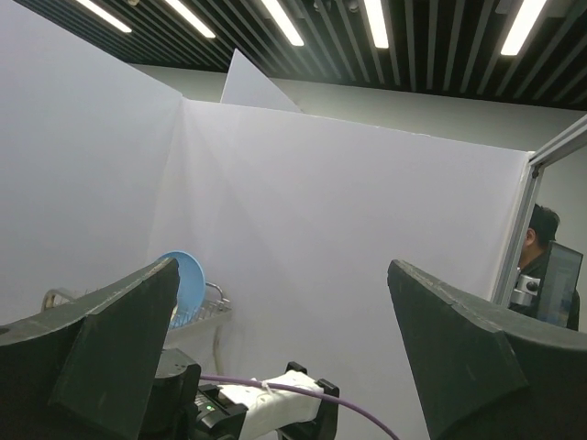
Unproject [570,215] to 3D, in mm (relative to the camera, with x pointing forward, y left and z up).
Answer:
(3537, -2826, 74)

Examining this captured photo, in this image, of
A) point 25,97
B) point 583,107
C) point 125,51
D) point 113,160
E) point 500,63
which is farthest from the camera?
point 125,51

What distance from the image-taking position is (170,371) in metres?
0.326

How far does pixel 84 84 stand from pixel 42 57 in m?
0.112

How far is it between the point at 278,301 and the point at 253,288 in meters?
0.086

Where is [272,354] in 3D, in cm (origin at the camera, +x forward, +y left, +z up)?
(104.8, 3.9, -38.2)

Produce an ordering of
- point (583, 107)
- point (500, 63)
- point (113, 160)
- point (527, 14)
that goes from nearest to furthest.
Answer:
point (113, 160) → point (527, 14) → point (500, 63) → point (583, 107)

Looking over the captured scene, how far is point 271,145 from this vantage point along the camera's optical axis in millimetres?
1072

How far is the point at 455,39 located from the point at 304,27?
1238mm

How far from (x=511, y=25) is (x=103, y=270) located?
9.243 ft

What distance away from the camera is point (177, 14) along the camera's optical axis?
11.153 ft

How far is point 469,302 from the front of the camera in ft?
0.314

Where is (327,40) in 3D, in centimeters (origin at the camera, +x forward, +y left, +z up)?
(327.1, -38.1, 167.0)

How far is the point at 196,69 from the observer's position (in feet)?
14.387

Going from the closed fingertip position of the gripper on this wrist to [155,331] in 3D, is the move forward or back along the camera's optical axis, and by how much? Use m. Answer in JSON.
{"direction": "back", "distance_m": 0.025}

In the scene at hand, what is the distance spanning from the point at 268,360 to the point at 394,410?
0.367 meters

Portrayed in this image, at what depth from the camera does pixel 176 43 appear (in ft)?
12.975

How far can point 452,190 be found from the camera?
0.902 m

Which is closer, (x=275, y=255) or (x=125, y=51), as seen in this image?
(x=275, y=255)

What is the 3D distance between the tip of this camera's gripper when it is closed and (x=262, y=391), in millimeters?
377

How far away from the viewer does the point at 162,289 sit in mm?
133

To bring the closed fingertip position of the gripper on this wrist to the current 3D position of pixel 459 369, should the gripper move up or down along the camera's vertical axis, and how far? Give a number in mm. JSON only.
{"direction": "down", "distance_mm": 19}

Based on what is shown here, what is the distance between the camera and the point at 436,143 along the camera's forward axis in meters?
0.919

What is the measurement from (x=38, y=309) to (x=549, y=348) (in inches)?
44.82

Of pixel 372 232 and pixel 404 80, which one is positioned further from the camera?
pixel 404 80

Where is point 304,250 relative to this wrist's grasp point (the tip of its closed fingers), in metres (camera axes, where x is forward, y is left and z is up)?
(0.870, -0.054, -0.059)

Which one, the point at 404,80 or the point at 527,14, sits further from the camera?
the point at 404,80
